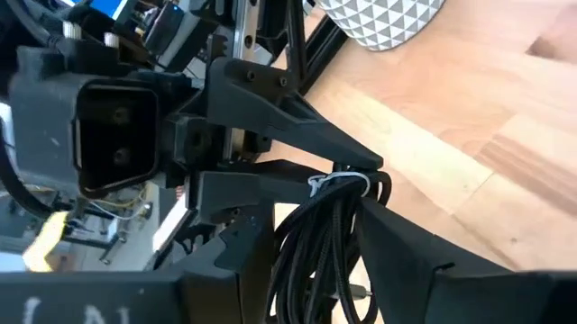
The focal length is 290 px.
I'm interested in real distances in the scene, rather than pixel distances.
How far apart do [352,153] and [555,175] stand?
0.576 feet

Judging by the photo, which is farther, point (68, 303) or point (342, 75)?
point (342, 75)

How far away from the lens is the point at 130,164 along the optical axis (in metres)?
0.123

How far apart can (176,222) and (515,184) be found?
60.2cm

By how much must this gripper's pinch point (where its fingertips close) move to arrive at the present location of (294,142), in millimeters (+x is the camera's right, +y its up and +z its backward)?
(-9, 29, -19)

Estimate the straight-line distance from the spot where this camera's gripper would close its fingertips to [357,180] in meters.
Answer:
0.021

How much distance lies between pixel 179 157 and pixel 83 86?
0.153 feet

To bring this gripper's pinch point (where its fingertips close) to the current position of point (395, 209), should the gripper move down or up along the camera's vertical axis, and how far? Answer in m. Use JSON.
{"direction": "down", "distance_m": 0.024}

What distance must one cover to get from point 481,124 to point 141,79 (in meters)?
0.260

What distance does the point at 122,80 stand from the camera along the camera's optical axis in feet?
0.374

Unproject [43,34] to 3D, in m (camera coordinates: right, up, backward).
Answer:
(-0.115, 0.061, -0.135)

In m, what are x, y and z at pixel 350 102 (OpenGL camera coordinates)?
(0.079, 0.084, -0.391)

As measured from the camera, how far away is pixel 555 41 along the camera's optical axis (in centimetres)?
23.3

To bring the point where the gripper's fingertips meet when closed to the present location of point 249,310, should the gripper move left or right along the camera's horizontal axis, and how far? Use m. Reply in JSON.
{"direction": "left", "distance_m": 0.019}

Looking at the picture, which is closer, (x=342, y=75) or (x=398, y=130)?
(x=398, y=130)

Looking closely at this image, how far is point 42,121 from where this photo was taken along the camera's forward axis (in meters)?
0.106

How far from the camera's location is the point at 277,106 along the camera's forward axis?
12.8 centimetres

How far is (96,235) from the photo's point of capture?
4426 millimetres

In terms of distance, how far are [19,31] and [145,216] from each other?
4.178 meters

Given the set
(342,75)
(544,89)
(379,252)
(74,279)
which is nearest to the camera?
(74,279)

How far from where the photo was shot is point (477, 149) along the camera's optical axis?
244 mm

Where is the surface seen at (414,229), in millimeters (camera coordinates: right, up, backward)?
(33, -17, -78)

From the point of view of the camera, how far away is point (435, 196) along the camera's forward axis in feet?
0.836

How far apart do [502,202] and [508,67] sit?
12.2 centimetres

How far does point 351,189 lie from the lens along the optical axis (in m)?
0.113

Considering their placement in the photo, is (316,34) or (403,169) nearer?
(403,169)

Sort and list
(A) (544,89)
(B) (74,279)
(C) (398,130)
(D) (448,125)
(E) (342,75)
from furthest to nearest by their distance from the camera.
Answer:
1. (E) (342,75)
2. (C) (398,130)
3. (D) (448,125)
4. (A) (544,89)
5. (B) (74,279)
